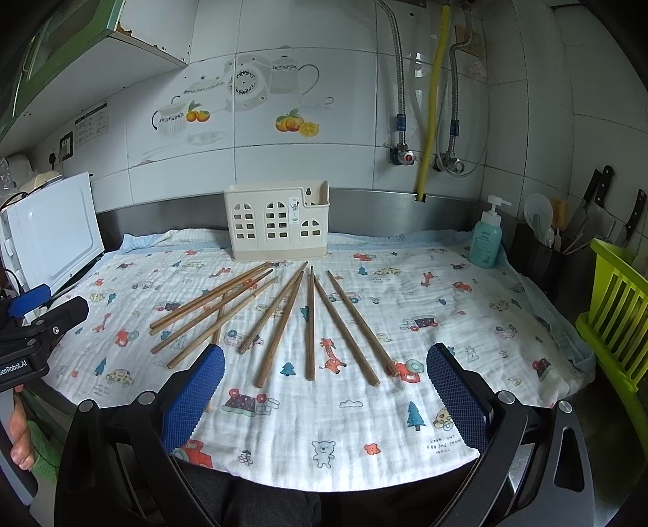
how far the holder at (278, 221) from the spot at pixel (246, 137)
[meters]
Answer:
About 0.247m.
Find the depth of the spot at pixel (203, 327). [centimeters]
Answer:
About 30.5cm.
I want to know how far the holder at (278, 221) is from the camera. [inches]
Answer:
About 17.3in.
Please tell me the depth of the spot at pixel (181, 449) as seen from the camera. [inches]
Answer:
About 6.1in.
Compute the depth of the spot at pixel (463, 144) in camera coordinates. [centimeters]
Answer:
About 51.2cm.
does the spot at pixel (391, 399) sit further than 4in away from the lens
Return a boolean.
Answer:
True
